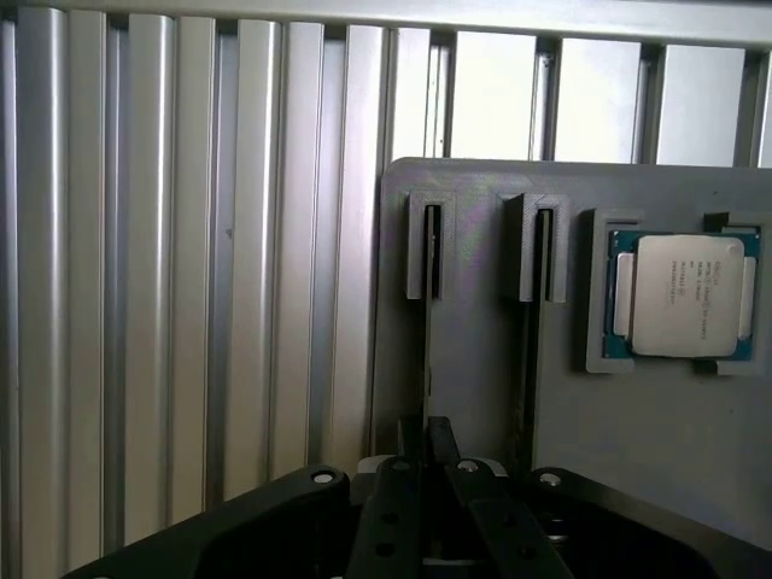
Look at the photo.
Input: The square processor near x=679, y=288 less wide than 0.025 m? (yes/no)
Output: No.
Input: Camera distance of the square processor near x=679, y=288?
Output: About 16.1 cm.
